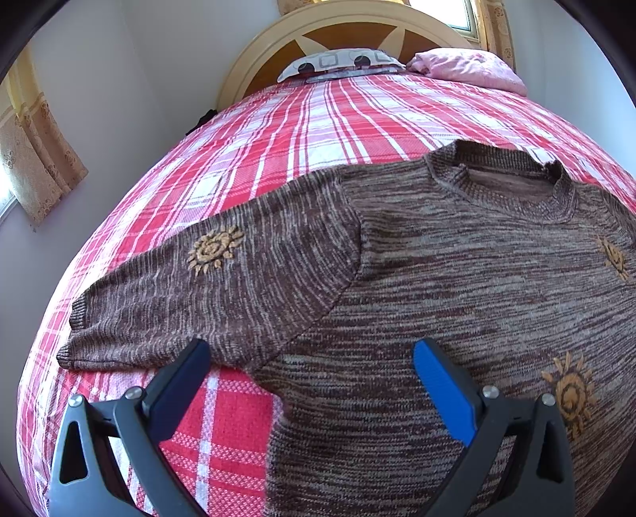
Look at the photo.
Q: How far away from the viewer does point (284, 304) sit (cm)? Round it.
A: 14
Q: Compute the depth of the red plaid bed at (278, 131) in camera coordinates. I need it in cm. Round it.
A: 39
